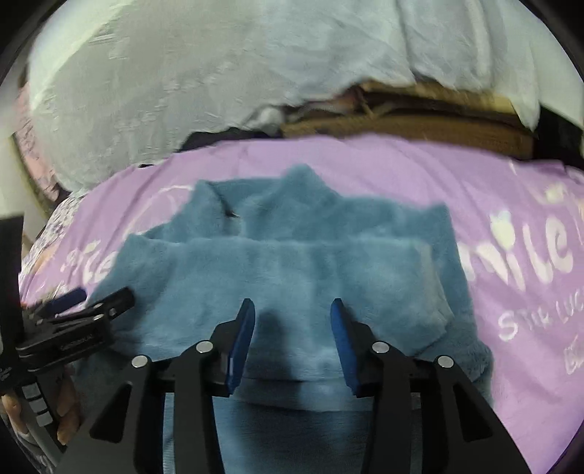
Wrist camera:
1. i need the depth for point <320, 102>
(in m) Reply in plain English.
The range from the camera to point <320, 102> is 0.406 m.
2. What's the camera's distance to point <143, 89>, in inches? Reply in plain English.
Point <143, 89> is at a depth of 15.6 in.
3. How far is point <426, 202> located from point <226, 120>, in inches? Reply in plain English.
The distance separating point <426, 202> and point <226, 120> is roughly 19.4 in.
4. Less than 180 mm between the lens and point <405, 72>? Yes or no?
no
